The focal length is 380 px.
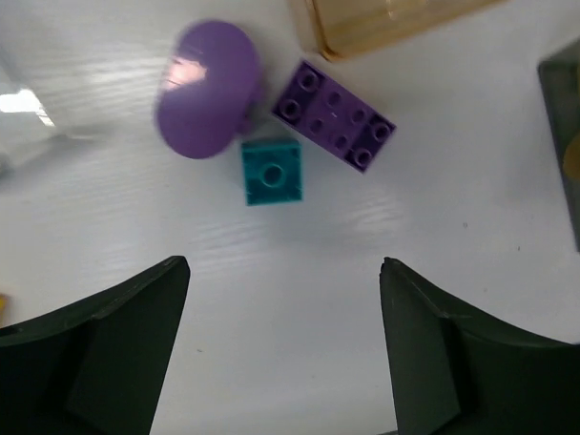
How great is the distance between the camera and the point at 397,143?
0.227 meters

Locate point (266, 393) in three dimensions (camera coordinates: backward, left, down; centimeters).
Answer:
(-29.1, 1.8, 13.8)

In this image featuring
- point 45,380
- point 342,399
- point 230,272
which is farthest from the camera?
point 342,399

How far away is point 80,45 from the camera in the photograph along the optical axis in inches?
7.29

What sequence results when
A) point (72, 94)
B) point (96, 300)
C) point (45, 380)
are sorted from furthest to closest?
point (72, 94)
point (96, 300)
point (45, 380)

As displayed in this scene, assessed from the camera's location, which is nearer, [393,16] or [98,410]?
[98,410]

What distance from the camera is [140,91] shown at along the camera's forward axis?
0.645ft

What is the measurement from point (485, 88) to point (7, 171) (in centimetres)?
27.5

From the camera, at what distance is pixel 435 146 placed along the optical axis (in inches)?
9.10

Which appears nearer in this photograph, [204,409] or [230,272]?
[230,272]

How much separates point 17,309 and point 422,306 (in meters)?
0.252

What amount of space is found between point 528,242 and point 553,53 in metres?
0.127

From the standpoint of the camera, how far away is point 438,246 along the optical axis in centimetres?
26.0

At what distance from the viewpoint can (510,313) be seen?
295 mm

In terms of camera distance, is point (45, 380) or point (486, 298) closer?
point (45, 380)

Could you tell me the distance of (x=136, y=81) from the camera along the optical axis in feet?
0.639

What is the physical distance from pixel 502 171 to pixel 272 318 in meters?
0.183

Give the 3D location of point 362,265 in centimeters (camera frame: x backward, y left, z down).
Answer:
(-25.8, -5.0, 3.3)

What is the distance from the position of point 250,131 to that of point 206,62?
0.051 metres

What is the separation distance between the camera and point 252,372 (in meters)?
0.281

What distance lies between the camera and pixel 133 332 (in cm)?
10.2

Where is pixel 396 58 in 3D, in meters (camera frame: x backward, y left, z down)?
(-0.208, -0.059, -0.088)
